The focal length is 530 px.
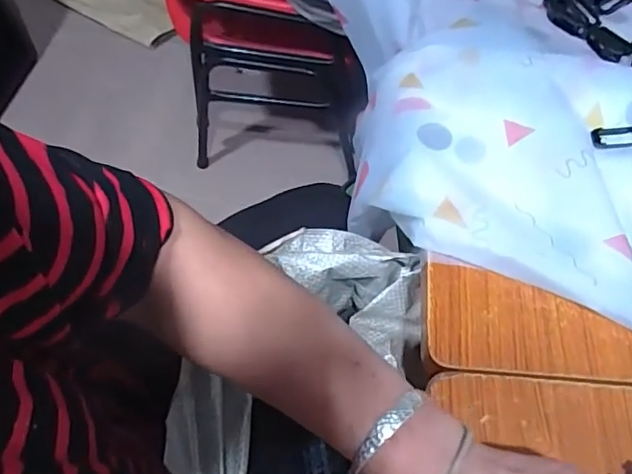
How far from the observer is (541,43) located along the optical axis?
1.705 feet

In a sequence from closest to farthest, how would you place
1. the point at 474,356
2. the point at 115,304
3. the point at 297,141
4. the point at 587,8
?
the point at 115,304, the point at 474,356, the point at 587,8, the point at 297,141

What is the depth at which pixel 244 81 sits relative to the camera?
3.262 feet

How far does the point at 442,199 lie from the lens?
1.385 feet

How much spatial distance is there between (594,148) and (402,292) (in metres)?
0.219

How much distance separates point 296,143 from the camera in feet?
4.072

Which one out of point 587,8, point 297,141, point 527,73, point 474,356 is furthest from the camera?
point 297,141

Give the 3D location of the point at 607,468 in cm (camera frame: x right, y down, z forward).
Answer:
(19.5, 15.5, 33.3)

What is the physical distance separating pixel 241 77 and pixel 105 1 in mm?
656

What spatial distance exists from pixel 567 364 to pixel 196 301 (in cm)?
26.4

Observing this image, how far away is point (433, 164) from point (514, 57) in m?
0.147

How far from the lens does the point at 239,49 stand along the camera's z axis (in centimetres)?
95.0

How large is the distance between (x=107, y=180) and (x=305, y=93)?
2.464ft

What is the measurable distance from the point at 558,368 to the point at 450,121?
0.763ft

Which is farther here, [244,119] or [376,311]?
[244,119]

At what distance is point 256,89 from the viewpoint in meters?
1.010

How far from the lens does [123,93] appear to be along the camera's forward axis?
142.7 cm

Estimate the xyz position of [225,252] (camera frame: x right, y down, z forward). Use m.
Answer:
(-0.054, 0.010, 0.332)

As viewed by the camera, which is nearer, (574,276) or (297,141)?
(574,276)

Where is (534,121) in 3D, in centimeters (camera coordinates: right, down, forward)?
(19.3, -10.2, 45.1)

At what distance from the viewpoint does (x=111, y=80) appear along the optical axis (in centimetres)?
143.3

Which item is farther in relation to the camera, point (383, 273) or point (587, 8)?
point (587, 8)

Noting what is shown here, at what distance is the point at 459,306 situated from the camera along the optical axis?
0.396m
